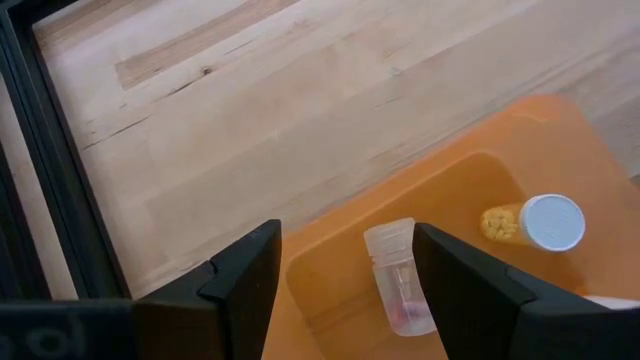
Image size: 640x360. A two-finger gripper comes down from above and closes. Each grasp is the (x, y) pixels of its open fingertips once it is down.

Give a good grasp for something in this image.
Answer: [[514, 181], [526, 267]]

